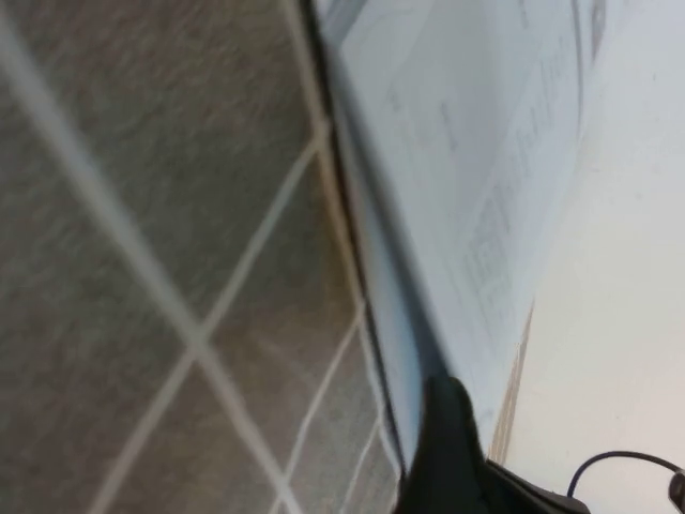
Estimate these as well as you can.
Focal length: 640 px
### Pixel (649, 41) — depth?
39.8 cm

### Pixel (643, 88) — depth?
41.8 cm

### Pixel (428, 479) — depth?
7.9 cm

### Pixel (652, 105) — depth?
42.3 cm

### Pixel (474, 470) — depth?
8.1 cm

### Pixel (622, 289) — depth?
54.8 cm

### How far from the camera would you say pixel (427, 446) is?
8.7 cm

